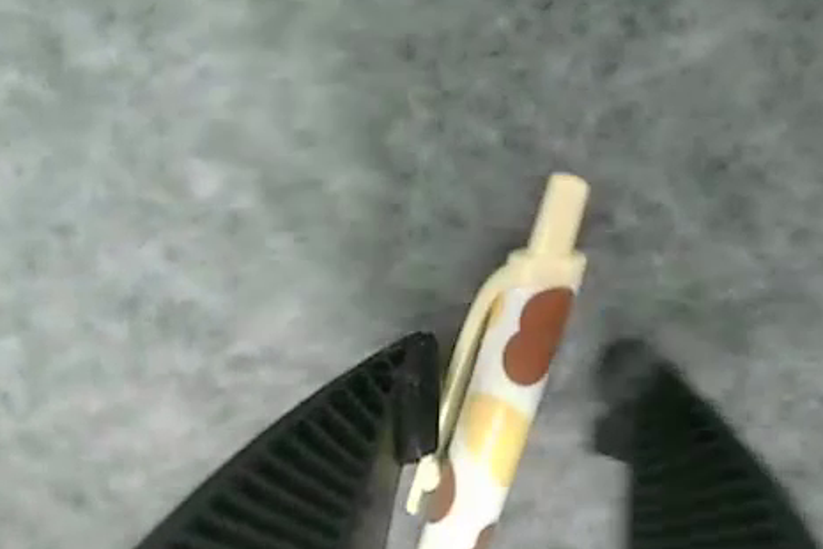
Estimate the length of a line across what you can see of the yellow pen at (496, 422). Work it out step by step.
True size ≈ 1.4 cm
Endpoints: (443, 404), (528, 433)
Size in the image = √((528 - 443)² + (433 - 404)²) = 90 px
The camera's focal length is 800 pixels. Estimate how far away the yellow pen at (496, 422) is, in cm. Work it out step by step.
Depth = focal length × true size / size in the image = 800 × 1.4 / 90 = 12.4 cm
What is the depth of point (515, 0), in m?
0.109
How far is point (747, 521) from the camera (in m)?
0.090
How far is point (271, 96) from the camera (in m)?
0.115
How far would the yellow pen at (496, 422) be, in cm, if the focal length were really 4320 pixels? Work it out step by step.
Depth = focal length × true size / size in the image = 4320 × 1.4 / 90 = 67.2 cm
